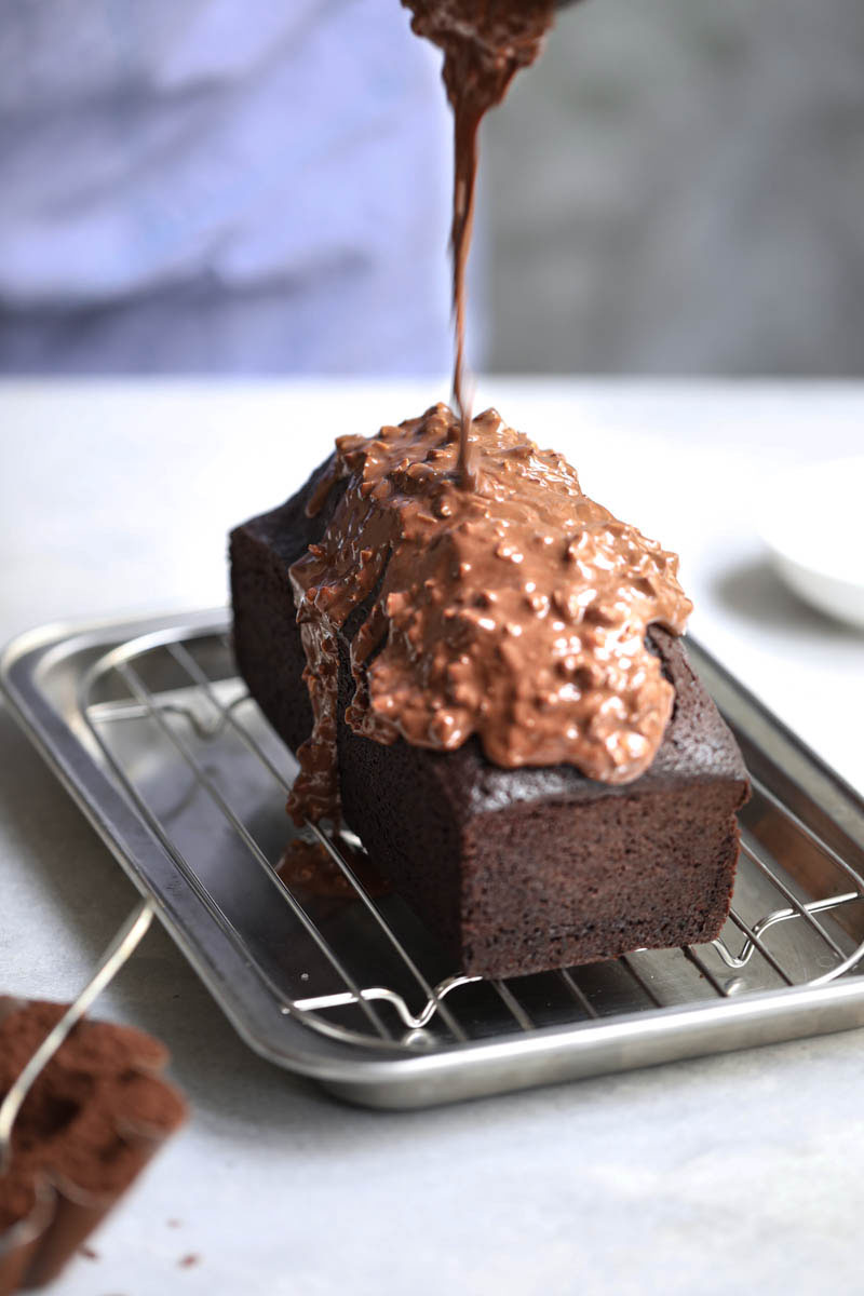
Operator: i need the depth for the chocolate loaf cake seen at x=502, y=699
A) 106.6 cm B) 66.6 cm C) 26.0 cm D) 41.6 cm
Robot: B
